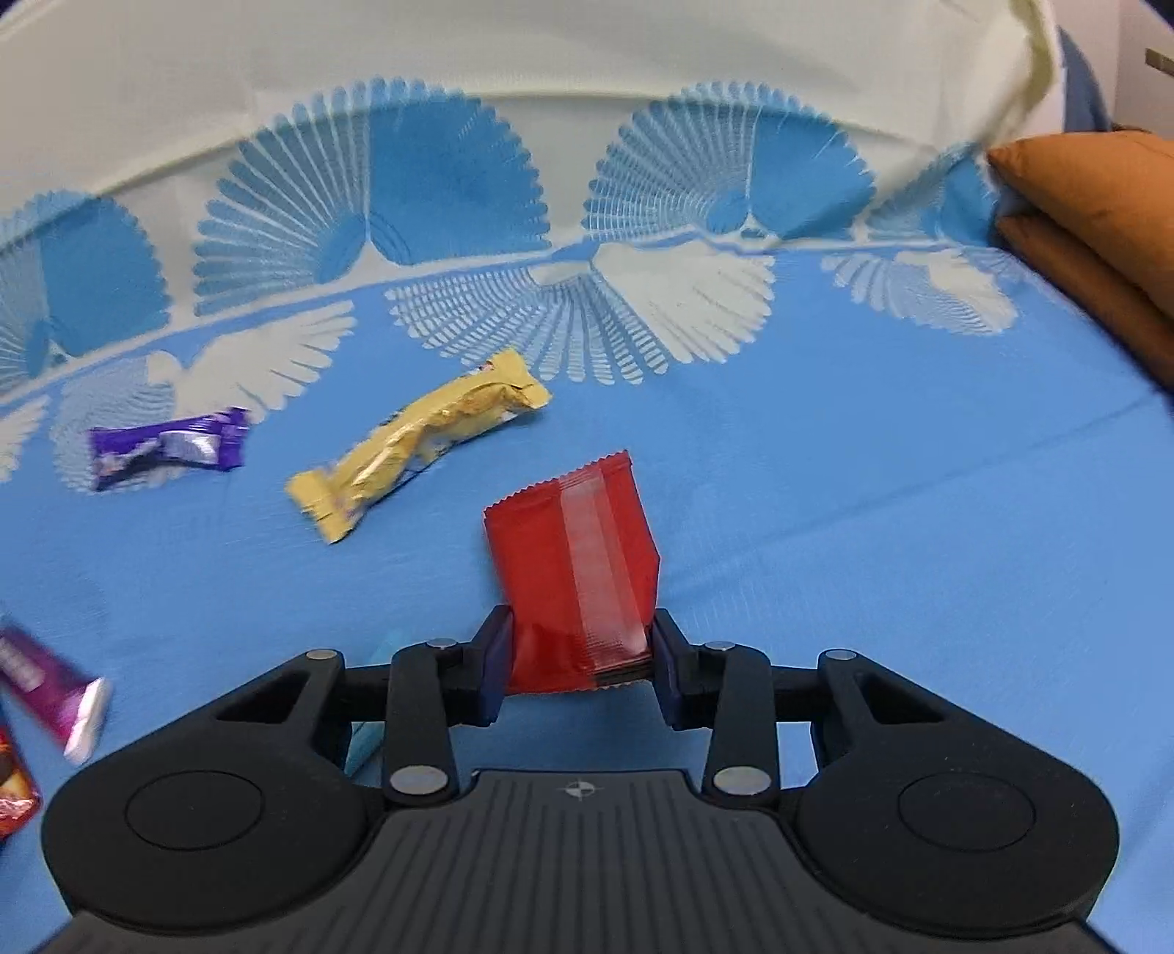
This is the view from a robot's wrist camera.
If x runs from the photo's left edge rightward, is the red packet @ (580, 573)'s x minus the purple candy @ (166, 448)'s x negative?
no
To shift a digital zoom from framing the red packet @ (580, 573) to framing the purple candy @ (166, 448), which horizontal direction must the view pan in the image, right or left?
left
A time-of-flight sensor at the camera times light round trips. Which gives the longer round trip: the red packet @ (580, 573) or the yellow bar @ (419, 448)?
the yellow bar
